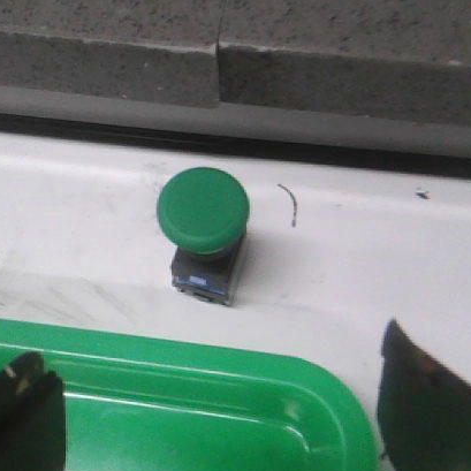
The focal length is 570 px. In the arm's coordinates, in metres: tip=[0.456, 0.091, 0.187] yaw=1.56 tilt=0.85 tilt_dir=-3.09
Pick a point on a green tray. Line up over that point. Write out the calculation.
Green tray: at (188, 432)
Where the gripper would land: (245, 469)
Error right in the picture ≈ -0.025 m
Error up in the picture ≈ 0.017 m
Picture right, in the arm's axes = (cos(yaw), sin(yaw)) = (cos(1.56), sin(1.56)) = (0.011, 1.000)
Picture up, in the arm's axes = (-sin(yaw), cos(yaw)) = (-1.000, 0.011)
Move = error right × picture right + error up × picture up = -0.025 × (0.011, 1.000) + 0.017 × (-1.000, 0.011) = (-0.017, -0.025) m
Target = tip + move = (0.456, 0.091) + (-0.017, -0.025) = (0.439, 0.066) m
Distance to move = √((-0.017)² + (-0.025)²) = 0.030 m
Lined up to begin with (within 0.02 m)? 0.030 ≥ 0.02, so no
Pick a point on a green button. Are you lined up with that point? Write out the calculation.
Green button: at (203, 202)
Where the gripper would land: (245, 469)
Error right in the picture ≈ -0.010 m
Error up in the picture ≈ 0.094 m
Picture right, in the arm's axes = (cos(yaw), sin(yaw)) = (cos(1.56), sin(1.56)) = (0.011, 1.000)
Picture up, in the arm's axes = (-sin(yaw), cos(yaw)) = (-1.000, 0.011)
Move = error right × picture right + error up × picture up = -0.010 × (0.011, 1.000) + 0.094 × (-1.000, 0.011) = (-0.094, -0.009) m
Target = tip + move = (0.456, 0.091) + (-0.094, -0.009) = (0.362, 0.082) m
Distance to move = √((-0.094)² + (-0.009)²) = 0.094 m
Lined up (within 0.02 m)? 0.094 ≥ 0.02, so no
